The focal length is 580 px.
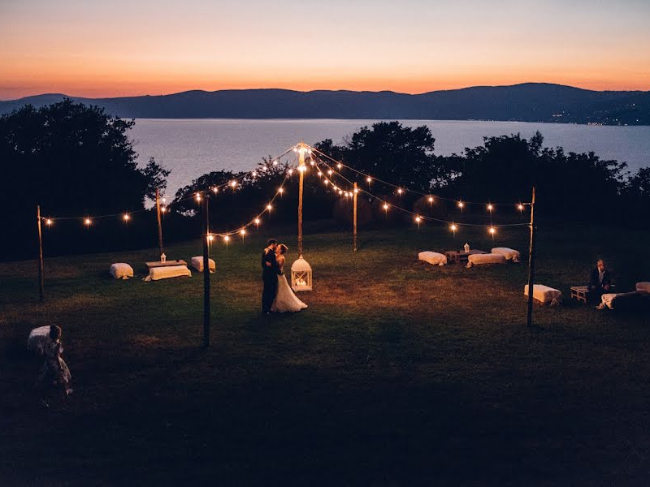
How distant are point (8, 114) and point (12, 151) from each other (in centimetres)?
490

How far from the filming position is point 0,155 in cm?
3824

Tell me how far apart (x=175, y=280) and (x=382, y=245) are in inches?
382

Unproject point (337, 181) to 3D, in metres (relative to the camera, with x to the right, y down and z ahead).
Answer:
(0.91, -4.49, 41.77)

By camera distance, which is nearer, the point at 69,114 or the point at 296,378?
the point at 296,378

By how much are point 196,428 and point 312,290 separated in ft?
28.9

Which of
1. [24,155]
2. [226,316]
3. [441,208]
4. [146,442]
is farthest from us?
[24,155]

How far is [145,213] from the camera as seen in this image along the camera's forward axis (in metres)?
38.3

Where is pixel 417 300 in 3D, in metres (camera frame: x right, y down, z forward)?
(2.50, 1.55, 15.62)

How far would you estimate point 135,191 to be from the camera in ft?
132

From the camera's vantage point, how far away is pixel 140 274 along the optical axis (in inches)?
754

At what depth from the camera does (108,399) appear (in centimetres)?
922

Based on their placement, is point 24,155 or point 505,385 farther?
point 24,155

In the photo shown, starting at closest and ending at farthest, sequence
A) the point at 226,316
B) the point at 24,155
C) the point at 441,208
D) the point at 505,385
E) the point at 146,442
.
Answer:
the point at 146,442 → the point at 505,385 → the point at 226,316 → the point at 441,208 → the point at 24,155

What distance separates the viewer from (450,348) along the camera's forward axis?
11636 millimetres

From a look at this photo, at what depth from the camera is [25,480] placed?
683 cm

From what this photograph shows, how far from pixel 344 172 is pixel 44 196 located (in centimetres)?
2003

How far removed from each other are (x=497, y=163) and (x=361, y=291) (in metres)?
29.8

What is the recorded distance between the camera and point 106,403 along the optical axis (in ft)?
29.7

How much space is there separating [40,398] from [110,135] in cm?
3586

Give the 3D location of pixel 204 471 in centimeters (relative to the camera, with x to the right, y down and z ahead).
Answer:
(-146, 276, 701)

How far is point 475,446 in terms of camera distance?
7.57 meters

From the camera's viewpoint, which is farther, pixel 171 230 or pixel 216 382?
pixel 171 230
